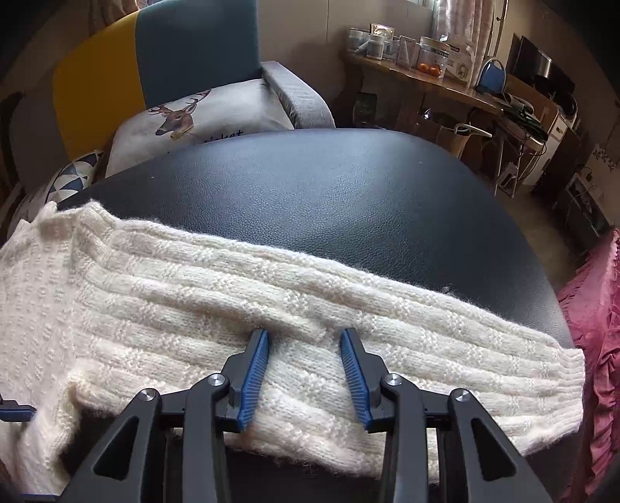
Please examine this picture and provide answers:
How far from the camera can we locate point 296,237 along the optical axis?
6.72 inches

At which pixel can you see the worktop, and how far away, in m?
[329,194], 0.197 m

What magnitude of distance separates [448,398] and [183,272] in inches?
6.16

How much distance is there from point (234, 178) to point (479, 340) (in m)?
0.240

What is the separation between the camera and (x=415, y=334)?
123mm

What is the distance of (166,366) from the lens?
0.109 m

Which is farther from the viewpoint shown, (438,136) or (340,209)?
(438,136)

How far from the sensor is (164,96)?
49.7 centimetres

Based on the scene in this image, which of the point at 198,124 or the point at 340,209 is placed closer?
the point at 340,209

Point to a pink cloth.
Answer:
[601,329]

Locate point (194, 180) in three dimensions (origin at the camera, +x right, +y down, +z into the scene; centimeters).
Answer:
(-11.0, -8.8, 20.7)

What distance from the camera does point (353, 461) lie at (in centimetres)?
8.5

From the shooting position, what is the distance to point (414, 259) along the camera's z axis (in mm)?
164

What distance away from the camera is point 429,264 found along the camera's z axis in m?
0.163

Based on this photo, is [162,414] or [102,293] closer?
[162,414]

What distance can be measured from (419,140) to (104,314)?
15.77 inches

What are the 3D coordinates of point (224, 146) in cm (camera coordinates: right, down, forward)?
(-9.4, -14.4, 24.1)

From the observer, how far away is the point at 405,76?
0.464 m
